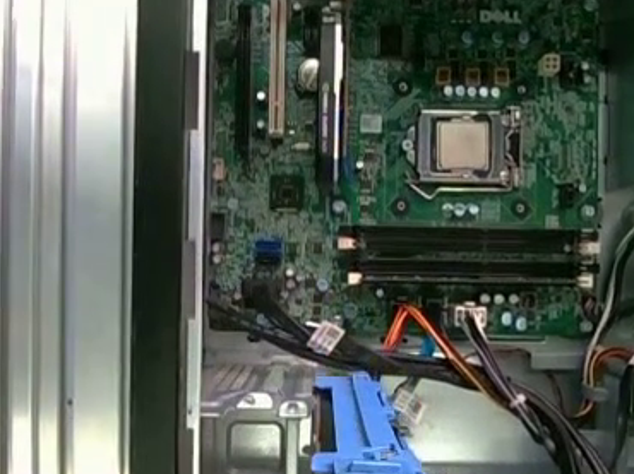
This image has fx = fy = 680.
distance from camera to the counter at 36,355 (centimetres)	44
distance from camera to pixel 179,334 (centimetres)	27
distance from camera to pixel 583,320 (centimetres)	42
